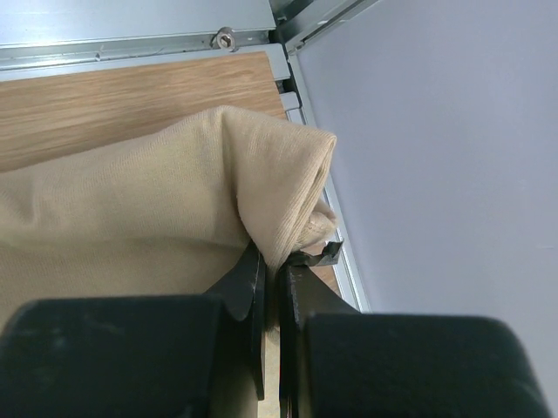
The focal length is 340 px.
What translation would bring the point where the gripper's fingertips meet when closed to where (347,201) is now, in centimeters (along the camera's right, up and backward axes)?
(4.9, 2.3, -8.5)

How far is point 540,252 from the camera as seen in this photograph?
6.08 inches

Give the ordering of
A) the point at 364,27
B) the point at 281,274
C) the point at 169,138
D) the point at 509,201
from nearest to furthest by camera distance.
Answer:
the point at 281,274, the point at 169,138, the point at 509,201, the point at 364,27

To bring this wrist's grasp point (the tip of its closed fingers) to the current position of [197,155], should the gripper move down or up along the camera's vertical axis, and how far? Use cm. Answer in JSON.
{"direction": "up", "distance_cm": 3.8}

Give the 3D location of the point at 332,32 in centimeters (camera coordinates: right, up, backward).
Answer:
(3.1, 10.4, -20.0)

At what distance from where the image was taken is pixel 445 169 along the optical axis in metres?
0.175

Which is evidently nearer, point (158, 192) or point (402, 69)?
point (158, 192)

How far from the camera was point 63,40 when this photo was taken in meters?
0.133

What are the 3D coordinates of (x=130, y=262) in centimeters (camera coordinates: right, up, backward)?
(-5.5, -2.0, -12.4)

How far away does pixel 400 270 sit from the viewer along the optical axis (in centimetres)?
21.9

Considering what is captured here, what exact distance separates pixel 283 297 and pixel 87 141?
0.326 ft

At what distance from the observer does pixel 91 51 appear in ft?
0.476

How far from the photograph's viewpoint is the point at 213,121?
12.9 cm

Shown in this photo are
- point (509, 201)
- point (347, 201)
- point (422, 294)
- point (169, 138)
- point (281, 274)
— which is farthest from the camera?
point (347, 201)

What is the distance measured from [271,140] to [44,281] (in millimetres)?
90

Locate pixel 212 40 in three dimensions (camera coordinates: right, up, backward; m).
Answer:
(-0.036, 0.090, -0.181)

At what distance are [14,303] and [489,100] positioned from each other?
199 millimetres

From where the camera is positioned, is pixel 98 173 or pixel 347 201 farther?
pixel 347 201

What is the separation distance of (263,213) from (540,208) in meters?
0.123

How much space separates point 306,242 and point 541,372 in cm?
15.3

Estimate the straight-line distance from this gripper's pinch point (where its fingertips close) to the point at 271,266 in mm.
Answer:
38

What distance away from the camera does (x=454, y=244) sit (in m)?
0.186

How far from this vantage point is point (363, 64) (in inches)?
7.54

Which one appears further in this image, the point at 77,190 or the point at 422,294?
the point at 422,294

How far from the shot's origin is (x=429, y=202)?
0.619 ft

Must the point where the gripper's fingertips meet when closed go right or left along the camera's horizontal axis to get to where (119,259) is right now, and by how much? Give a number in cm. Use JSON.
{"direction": "left", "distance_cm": 5.5}

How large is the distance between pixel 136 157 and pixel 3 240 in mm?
48
